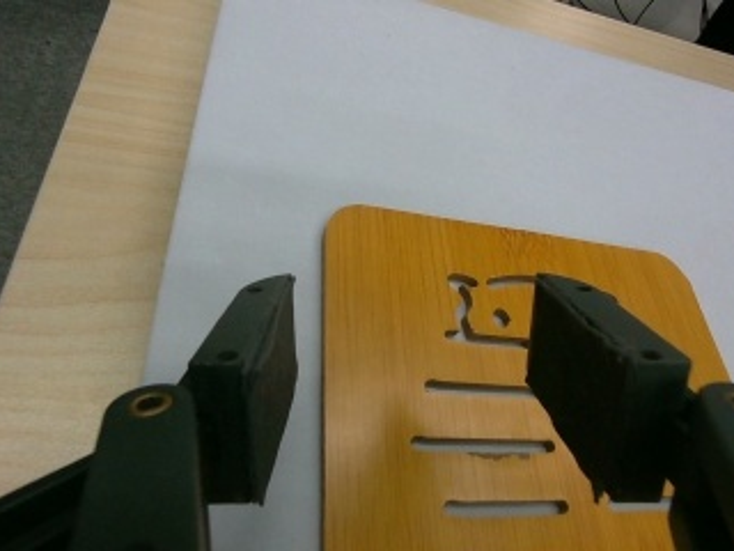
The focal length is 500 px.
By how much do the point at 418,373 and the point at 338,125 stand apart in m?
0.095

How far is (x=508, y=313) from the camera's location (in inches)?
6.07

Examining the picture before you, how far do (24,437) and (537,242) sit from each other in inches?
6.34

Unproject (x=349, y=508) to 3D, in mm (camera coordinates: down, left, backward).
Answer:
(53, 4, -113)

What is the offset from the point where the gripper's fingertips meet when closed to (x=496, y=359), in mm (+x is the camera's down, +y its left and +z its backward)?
(17, -27, -31)

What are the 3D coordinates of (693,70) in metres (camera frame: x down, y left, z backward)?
(-0.143, -0.228, -0.342)

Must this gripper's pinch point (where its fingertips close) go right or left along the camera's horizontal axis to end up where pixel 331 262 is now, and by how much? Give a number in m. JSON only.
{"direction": "left", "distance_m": 0.021}

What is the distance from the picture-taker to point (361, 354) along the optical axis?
134mm

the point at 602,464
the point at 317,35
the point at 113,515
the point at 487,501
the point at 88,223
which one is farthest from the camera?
the point at 317,35

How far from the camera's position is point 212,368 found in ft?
0.226

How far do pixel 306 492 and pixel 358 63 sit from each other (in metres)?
0.162

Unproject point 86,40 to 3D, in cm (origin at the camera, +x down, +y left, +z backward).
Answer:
(-50.6, 60.4, -106.7)

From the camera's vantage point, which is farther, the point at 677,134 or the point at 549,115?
the point at 677,134

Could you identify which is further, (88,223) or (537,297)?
(88,223)

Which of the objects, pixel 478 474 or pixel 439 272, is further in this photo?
pixel 439 272

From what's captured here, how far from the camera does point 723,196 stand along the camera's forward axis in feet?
0.758

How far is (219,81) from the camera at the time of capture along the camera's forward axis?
174 mm

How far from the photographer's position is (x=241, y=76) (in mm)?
178

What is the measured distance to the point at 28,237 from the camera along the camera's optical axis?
0.480 ft

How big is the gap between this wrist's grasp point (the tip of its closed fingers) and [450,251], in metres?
0.053

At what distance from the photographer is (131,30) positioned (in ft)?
0.667

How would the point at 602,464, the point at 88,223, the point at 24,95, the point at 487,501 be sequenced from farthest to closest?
1. the point at 24,95
2. the point at 88,223
3. the point at 487,501
4. the point at 602,464

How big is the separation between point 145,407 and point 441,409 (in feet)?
0.274

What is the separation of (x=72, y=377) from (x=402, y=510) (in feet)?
0.299

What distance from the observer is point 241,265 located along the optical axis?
140 millimetres

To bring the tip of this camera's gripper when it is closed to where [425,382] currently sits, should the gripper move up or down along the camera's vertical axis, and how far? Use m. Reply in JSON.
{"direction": "down", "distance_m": 0.021}
